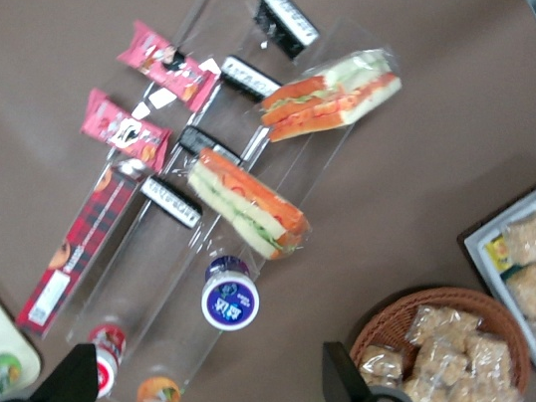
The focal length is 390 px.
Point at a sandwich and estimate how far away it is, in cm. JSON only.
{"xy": [265, 219], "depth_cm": 34.9}
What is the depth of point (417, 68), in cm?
56.8
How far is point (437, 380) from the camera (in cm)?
57.4
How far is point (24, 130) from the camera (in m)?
0.549
